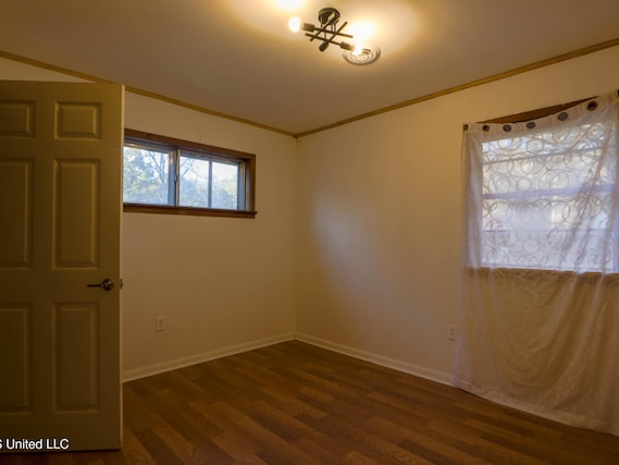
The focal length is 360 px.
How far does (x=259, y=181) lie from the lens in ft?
12.7

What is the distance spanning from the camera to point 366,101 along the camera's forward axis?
3.20 meters

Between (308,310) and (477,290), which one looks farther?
(308,310)

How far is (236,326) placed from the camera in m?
3.67

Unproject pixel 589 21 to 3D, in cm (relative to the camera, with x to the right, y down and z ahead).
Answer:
(159, -120, 196)

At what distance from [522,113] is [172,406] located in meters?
3.20

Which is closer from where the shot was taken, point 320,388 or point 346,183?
point 320,388

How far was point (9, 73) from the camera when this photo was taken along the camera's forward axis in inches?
98.9

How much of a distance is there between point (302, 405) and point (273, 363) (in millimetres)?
890

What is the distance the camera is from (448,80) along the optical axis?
107 inches

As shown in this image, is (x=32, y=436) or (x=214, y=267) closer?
(x=32, y=436)

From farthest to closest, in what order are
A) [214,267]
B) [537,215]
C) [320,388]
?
[214,267], [320,388], [537,215]

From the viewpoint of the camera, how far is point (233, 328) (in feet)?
12.0

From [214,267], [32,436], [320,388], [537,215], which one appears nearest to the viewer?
[32,436]

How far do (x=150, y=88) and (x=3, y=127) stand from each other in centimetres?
124

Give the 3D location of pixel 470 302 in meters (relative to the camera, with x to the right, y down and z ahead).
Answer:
(1.24, 0.53, 2.69)

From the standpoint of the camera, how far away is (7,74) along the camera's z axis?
2.51 meters

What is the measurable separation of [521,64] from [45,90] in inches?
119

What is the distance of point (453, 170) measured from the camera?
284 cm

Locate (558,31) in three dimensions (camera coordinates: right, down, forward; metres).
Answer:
(1.48, -1.20, 2.06)

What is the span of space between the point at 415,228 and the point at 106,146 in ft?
7.72

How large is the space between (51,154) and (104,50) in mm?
879

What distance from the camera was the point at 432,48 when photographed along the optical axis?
2290 millimetres
